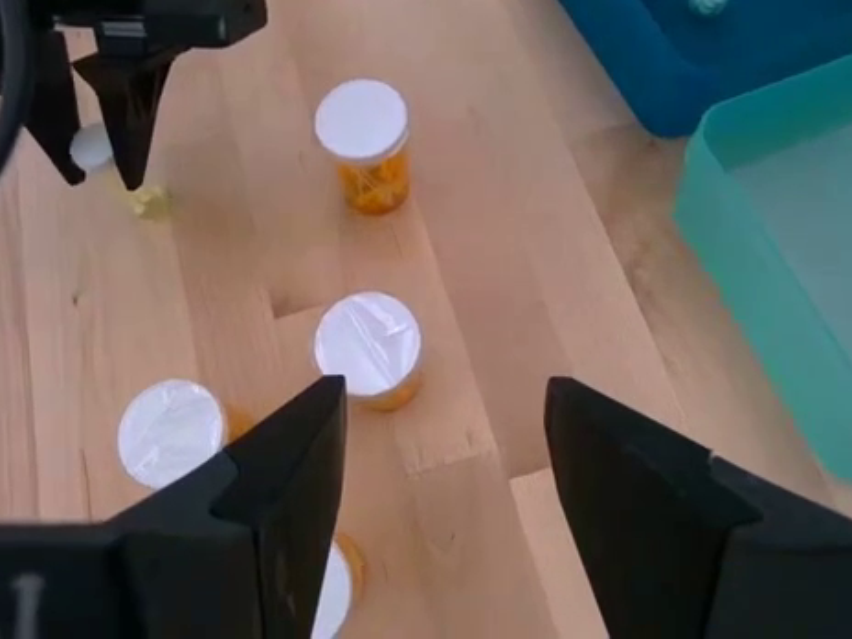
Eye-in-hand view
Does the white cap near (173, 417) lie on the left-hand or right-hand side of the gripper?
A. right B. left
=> B
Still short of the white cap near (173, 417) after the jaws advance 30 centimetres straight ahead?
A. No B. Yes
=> A
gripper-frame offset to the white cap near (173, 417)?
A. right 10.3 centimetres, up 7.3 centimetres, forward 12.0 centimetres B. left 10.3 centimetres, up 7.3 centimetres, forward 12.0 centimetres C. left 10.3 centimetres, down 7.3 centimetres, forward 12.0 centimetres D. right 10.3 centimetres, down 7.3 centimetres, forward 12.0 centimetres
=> C
